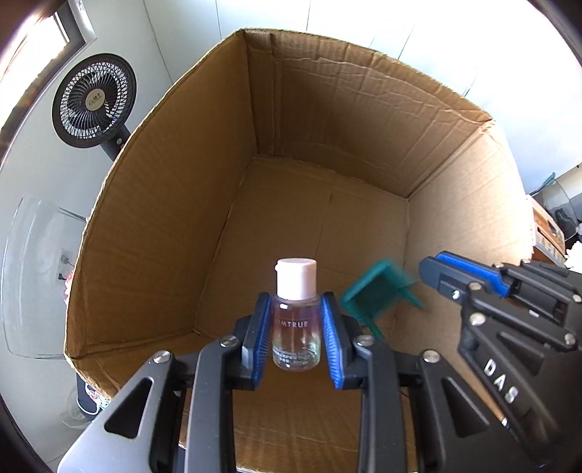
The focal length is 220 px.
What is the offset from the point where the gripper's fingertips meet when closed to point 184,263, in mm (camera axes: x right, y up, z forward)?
(-113, 12, 75)

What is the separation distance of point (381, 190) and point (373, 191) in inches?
0.64

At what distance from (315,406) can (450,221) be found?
234mm

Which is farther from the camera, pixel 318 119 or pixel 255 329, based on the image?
pixel 318 119

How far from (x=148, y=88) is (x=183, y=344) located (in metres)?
1.414

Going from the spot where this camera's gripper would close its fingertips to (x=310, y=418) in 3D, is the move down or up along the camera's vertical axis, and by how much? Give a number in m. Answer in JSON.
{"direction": "down", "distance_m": 0.094}

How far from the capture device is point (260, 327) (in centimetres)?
8.9

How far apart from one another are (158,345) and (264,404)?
11.0cm

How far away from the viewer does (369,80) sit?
17.1 cm

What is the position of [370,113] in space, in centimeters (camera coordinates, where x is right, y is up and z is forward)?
(8.3, 14.3, 21.3)

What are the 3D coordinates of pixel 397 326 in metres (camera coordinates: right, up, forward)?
(0.137, -0.117, 0.267)

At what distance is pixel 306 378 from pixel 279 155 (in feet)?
1.004

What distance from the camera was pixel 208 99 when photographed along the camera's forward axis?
0.151 m

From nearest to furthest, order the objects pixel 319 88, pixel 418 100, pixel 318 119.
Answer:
pixel 418 100 < pixel 319 88 < pixel 318 119

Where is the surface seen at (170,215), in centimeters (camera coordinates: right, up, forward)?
(-10.2, 2.0, 15.9)

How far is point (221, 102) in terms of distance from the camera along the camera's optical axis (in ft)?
0.564

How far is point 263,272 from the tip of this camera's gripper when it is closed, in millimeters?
158

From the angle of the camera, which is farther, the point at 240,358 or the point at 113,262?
the point at 113,262

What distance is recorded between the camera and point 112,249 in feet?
0.325

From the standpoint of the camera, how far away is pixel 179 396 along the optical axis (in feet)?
0.190

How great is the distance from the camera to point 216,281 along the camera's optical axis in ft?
0.902

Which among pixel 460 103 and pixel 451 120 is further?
pixel 451 120

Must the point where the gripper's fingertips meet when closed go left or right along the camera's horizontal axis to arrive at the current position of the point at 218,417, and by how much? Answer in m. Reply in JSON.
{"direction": "left", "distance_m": 0.020}

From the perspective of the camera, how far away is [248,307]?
0.885 feet

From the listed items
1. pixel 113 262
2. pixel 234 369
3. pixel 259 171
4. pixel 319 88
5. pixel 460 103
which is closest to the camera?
pixel 234 369

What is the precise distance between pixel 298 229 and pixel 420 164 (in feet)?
0.629

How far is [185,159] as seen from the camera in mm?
156
